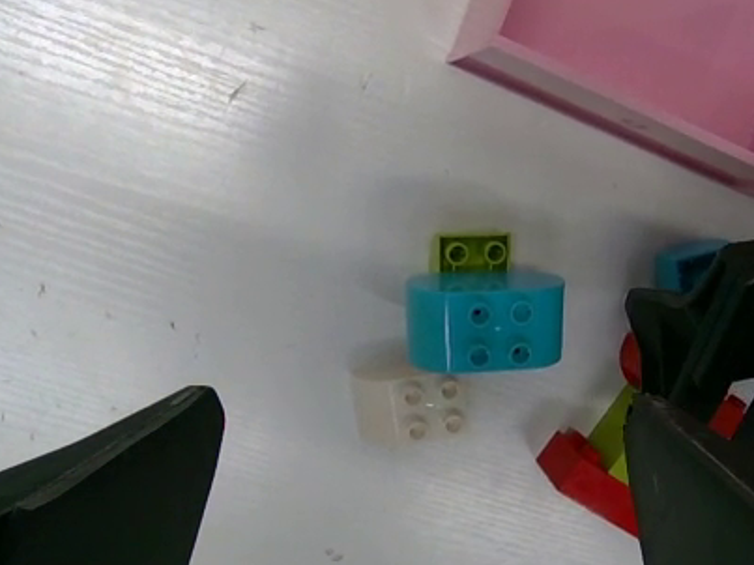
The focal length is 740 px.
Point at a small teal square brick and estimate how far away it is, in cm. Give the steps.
Position in the image: (478, 318)
Endpoints: (406, 325), (561, 318)
Size in pixels = sqrt((561 - 406)**2 + (325 - 318)**2) = 155 px
Actual size ~ 5.9 cm
Depth = focal length * actual size / size in pixels = 740 * 5.9 / 155 = 28.2 cm
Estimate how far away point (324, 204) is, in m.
0.306
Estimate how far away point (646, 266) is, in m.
0.342
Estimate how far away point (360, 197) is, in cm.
30.8
